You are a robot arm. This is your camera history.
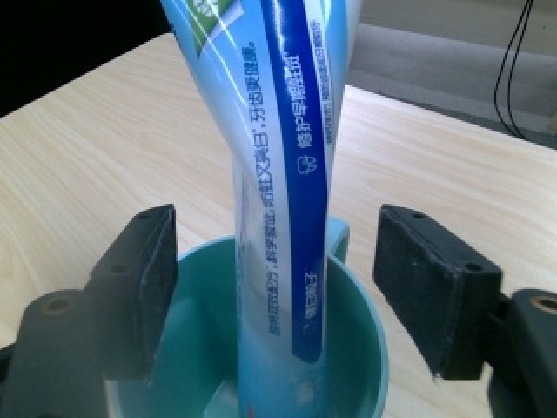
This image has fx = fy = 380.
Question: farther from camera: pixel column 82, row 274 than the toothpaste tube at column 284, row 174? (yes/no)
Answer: Yes.

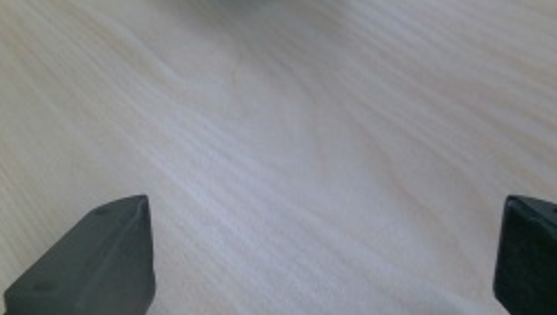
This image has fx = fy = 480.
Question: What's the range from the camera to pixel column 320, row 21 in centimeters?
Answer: About 19.7 centimetres.

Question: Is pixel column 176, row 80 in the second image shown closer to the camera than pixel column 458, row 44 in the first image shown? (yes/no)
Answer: Yes.

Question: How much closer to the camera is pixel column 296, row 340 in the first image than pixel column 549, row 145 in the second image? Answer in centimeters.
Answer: 4.5 centimetres.

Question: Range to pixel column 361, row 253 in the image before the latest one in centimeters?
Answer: About 25.8 centimetres.

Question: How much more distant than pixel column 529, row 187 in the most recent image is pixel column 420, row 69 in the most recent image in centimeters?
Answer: About 3.1 centimetres.

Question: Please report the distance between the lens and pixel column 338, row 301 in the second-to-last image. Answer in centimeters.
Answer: About 14.0 centimetres.

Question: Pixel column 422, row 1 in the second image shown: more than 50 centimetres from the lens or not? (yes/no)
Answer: No.

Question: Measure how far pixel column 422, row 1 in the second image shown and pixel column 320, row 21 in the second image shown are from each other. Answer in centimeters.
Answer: About 4.2 centimetres.

